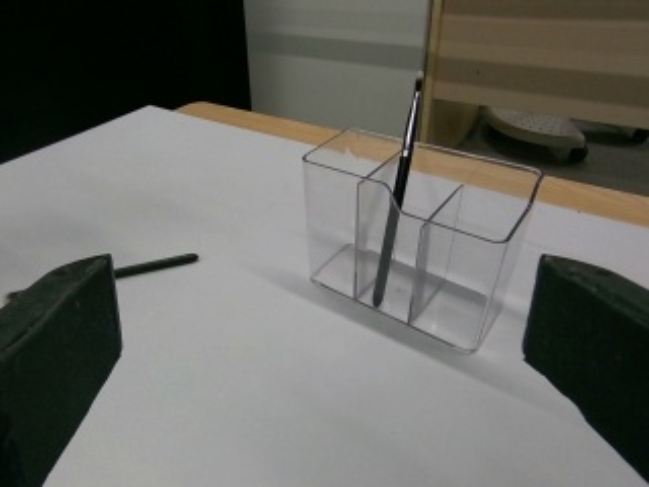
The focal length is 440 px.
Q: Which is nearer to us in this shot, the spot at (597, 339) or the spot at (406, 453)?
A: The spot at (597, 339) is nearer the lens.
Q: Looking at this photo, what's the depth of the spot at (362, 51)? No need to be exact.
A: The depth is 60 inches.
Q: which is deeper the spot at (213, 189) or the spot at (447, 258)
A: The spot at (213, 189), it's more distant.
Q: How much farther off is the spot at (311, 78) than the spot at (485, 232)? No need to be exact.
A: Estimated 55 inches.
